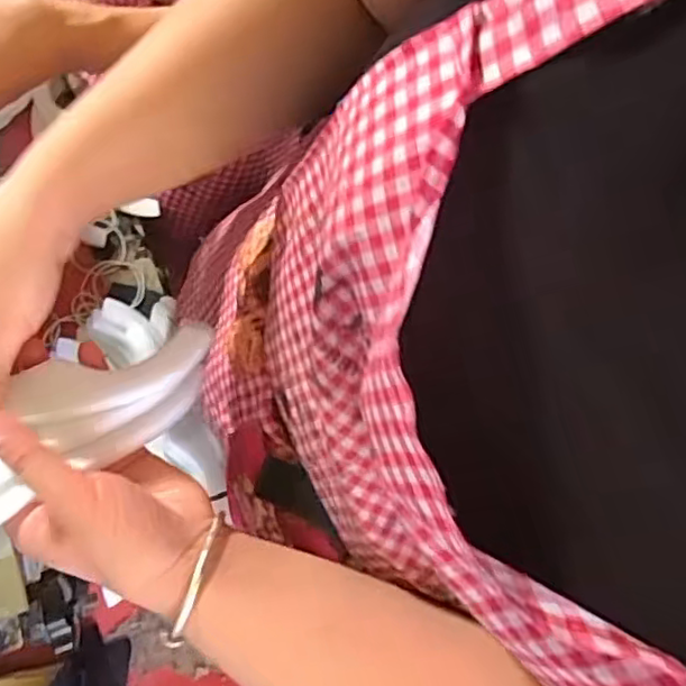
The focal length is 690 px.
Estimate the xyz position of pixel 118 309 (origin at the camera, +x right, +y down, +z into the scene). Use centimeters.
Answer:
(-19.4, -2.9, 55.5)

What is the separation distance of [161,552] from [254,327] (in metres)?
0.14

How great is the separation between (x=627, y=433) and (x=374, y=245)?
8.6 centimetres

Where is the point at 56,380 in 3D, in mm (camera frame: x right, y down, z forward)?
(-150, 19, 335)

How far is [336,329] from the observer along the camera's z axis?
0.27 m

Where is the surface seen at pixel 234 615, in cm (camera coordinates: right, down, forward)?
(-5.0, 11.5, 29.9)

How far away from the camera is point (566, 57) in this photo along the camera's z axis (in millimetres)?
179

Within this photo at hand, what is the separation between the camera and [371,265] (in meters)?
0.23

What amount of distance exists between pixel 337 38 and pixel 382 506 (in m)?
0.22

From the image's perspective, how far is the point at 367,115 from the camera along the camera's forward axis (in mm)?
230

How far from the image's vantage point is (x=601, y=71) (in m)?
0.18

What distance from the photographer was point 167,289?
64.4 cm

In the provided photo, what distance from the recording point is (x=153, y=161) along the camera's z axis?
0.32 meters

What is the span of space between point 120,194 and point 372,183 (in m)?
0.15

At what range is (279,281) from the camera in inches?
13.67

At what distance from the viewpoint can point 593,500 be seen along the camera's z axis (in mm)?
208
